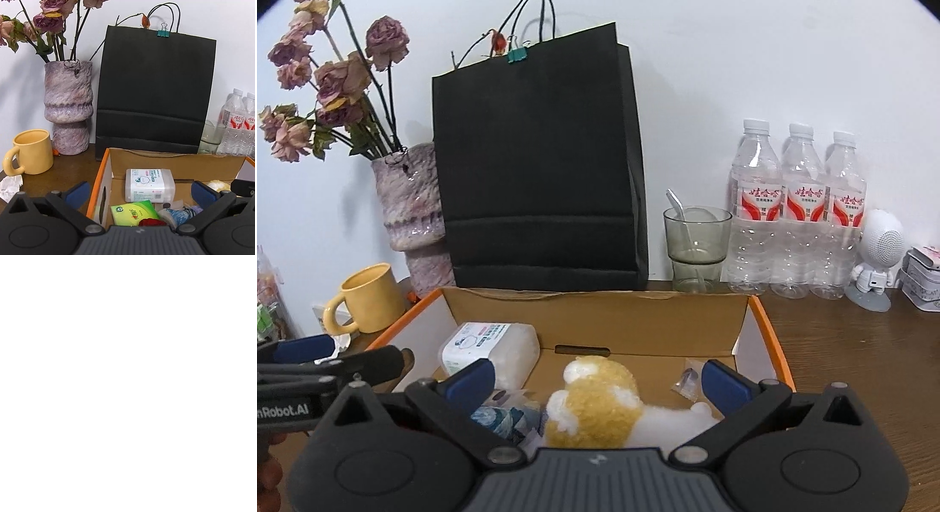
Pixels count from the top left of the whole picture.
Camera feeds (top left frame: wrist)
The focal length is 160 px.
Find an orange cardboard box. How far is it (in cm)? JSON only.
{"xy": [99, 177], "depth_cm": 21.2}
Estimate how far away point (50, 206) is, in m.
0.076
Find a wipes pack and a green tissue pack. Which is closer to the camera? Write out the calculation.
Wipes pack: pixel (149, 184), depth ~ 25.3 cm
Green tissue pack: pixel (132, 211), depth ~ 22.3 cm
Depths: 22.3 < 25.3
Answer: green tissue pack
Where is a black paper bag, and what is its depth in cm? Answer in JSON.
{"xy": [154, 95], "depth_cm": 33.9}
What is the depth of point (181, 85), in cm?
32.7
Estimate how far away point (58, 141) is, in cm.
37.7
